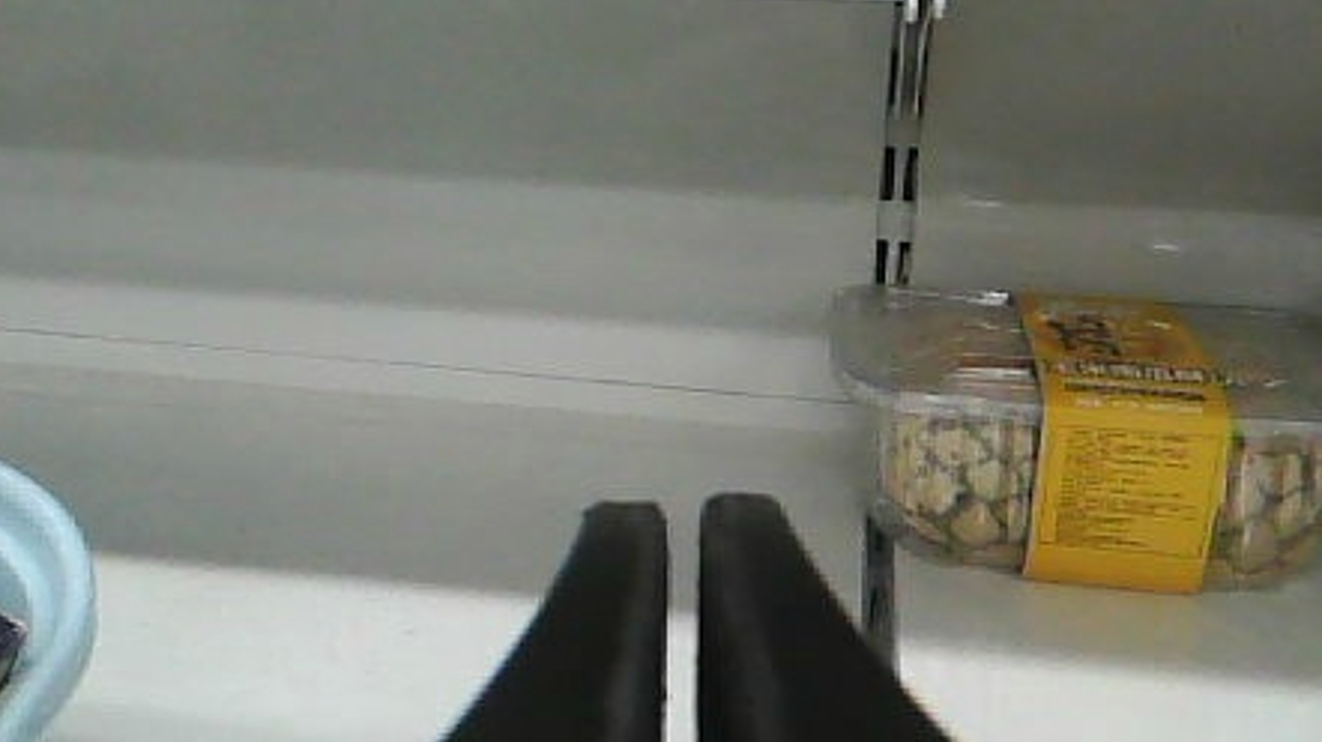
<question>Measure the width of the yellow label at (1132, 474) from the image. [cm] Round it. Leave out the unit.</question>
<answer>7</answer>
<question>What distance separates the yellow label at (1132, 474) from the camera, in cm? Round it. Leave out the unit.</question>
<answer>60</answer>
